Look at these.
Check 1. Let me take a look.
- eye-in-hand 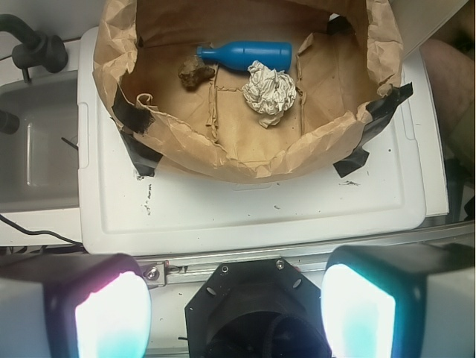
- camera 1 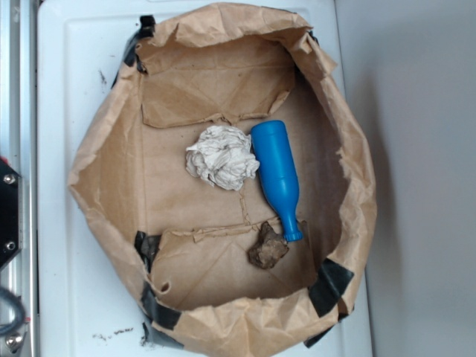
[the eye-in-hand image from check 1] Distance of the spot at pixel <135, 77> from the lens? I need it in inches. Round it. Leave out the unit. 11
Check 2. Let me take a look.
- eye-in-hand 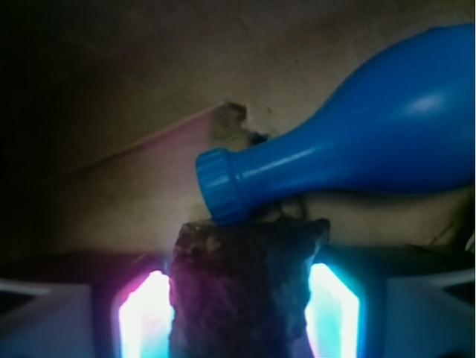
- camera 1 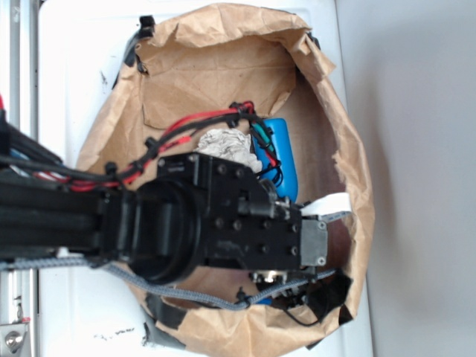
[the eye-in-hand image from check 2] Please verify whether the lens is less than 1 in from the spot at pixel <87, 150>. no
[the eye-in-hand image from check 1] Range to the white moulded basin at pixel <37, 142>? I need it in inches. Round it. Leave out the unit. 13
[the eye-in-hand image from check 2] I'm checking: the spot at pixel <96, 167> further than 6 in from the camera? no
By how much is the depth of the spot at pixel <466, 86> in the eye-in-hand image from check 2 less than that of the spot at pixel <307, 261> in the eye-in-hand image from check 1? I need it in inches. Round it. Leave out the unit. 9
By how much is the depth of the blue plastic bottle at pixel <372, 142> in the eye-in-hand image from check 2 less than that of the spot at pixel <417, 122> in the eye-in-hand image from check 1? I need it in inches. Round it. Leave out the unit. 9
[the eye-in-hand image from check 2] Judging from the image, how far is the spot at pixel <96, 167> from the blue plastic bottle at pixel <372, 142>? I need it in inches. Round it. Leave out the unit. 3
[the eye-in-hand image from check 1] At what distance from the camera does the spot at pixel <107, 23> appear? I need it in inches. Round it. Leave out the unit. 7
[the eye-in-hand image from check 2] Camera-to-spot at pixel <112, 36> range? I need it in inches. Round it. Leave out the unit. 3
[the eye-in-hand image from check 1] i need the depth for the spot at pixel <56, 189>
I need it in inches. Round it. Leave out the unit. 12
